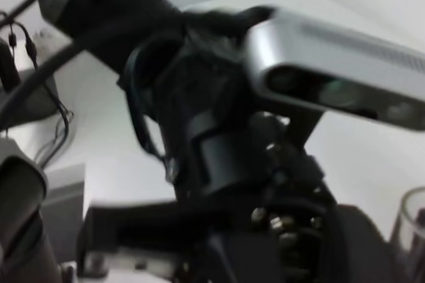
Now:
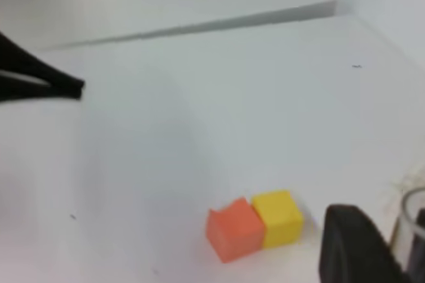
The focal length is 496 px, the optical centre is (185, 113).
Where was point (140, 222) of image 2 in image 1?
out of view
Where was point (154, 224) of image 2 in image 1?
out of view
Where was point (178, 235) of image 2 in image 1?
out of view
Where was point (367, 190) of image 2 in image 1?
out of view
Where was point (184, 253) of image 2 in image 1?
out of view
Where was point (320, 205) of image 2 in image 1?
out of view
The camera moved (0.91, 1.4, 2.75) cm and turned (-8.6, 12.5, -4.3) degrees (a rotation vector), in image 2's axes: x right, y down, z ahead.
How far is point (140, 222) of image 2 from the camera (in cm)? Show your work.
Match in image 1: out of view, so can't triangulate
Estimated depth: about 45.5 cm
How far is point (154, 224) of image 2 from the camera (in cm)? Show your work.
Match in image 1: out of view, so can't triangulate
Estimated depth: about 45.5 cm
